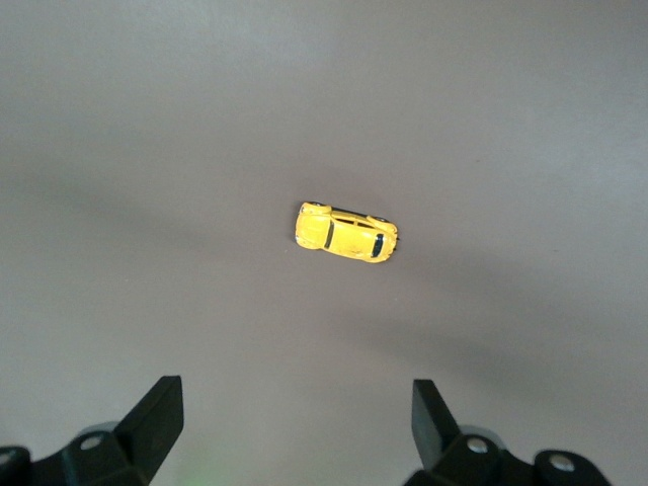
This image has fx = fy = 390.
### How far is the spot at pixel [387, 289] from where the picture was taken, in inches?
roughly 17.3 in

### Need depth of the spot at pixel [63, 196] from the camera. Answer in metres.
roughly 0.437 m

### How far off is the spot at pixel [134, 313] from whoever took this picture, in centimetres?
roughly 47.1 cm

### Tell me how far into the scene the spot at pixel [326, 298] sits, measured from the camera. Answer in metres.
roughly 0.448 m

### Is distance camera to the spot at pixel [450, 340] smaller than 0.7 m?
yes

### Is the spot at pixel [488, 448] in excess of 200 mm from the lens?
no

